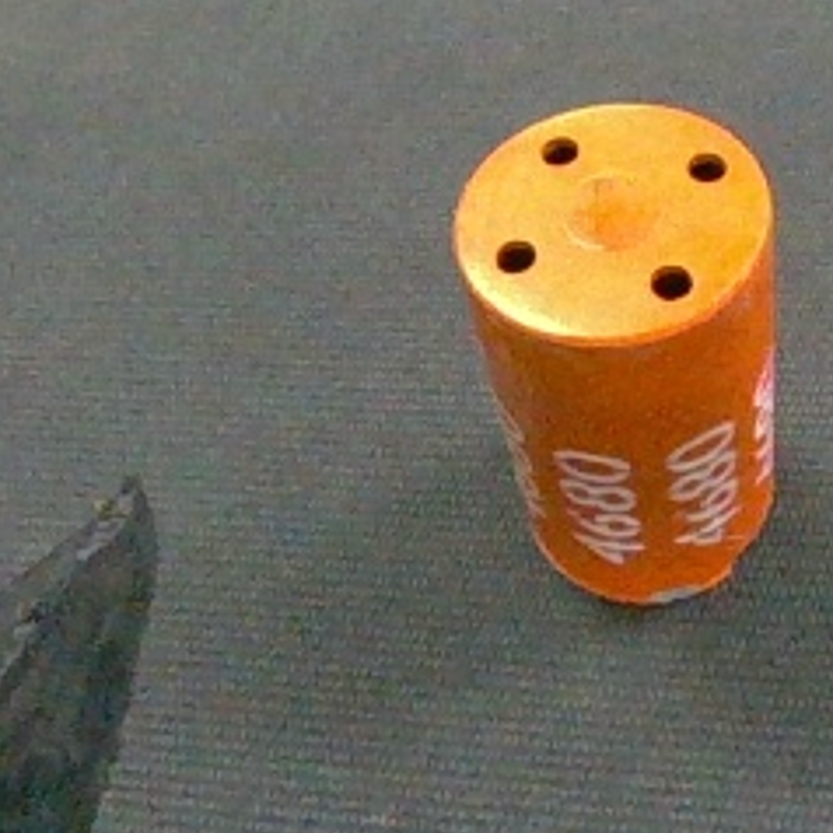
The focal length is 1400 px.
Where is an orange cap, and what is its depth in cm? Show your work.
Position in the image: (614, 225)
Edge pixels: (485, 360), (772, 349)
Size in the image = √((772 - 485)² + (360 - 349)²) = 287 px
True size ≈ 4.2 cm
Depth = focal length × true size / size in the image = 1400 × 4.2 / 287 = 20.5 cm
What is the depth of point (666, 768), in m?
0.22
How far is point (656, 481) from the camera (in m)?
0.21
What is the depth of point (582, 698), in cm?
23.4
